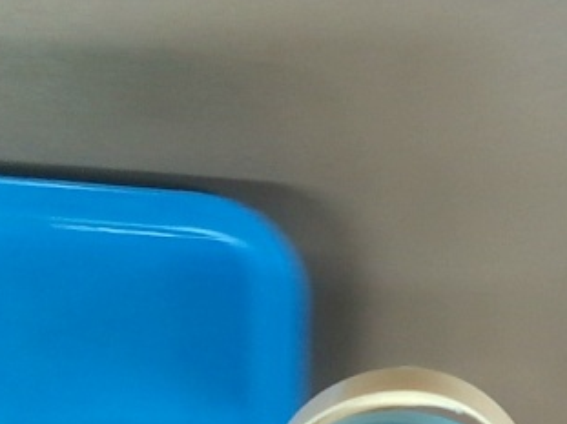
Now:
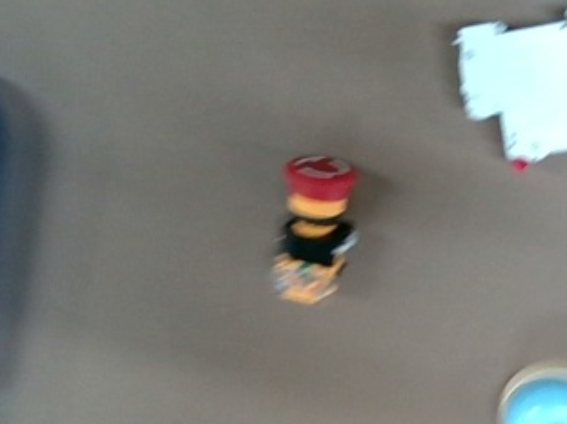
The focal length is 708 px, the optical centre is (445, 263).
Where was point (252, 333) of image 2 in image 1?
out of view
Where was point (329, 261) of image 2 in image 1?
out of view
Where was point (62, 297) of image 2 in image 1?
out of view
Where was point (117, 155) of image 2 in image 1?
[474, 249]
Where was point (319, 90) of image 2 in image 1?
out of view
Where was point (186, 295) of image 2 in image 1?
out of view
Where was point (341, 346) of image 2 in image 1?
out of view
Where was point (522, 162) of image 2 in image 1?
out of view
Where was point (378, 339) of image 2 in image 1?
out of view
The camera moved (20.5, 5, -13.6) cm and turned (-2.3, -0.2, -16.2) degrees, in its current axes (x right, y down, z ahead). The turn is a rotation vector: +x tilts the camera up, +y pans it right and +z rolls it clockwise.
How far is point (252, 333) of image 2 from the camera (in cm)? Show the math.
In image 1: out of view, so can't triangulate
Estimated depth: about 44.0 cm
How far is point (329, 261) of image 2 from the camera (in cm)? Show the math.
In image 1: out of view, so can't triangulate
Estimated depth: about 38.9 cm
